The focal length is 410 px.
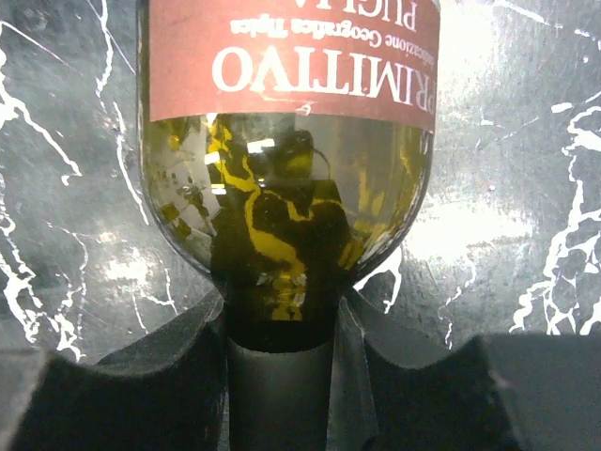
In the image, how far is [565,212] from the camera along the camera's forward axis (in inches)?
6.13

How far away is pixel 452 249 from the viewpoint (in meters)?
0.165

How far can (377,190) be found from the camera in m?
0.087

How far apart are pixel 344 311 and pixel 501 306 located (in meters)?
0.094

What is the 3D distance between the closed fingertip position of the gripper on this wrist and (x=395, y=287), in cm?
5.2

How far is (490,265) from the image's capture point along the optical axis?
0.164 metres

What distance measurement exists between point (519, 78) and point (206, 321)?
0.138 meters

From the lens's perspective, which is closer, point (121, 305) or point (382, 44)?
point (382, 44)

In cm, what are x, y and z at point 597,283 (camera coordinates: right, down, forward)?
(11.5, 2.2, 15.9)

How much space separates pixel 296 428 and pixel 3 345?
191 millimetres

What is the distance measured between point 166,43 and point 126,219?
0.396 feet

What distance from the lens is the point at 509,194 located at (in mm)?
157

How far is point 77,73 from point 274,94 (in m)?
0.143

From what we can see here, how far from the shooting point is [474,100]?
0.500 ft

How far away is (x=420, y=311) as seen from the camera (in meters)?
0.172

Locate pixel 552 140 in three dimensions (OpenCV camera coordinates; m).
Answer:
(0.092, -0.031, 0.151)

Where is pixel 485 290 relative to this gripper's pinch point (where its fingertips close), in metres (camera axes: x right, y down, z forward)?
(0.081, 0.006, 0.017)

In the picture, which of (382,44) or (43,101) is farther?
(43,101)

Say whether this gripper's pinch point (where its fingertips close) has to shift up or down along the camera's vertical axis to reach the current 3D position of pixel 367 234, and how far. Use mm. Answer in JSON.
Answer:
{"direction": "up", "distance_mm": 19}

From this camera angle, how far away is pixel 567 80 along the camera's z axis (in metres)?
0.147

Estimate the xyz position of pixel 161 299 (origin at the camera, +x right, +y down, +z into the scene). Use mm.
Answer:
(-66, 35, 190)

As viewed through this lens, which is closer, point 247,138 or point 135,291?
point 247,138

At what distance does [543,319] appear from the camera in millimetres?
165

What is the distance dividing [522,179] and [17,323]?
0.813 feet

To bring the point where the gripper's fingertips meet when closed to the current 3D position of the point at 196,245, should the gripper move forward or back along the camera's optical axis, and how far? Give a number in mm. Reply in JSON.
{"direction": "back", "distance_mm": 53}

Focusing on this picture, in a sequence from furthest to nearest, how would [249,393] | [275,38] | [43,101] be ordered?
[43,101], [249,393], [275,38]

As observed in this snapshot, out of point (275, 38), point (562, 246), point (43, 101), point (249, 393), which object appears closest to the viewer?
point (275, 38)
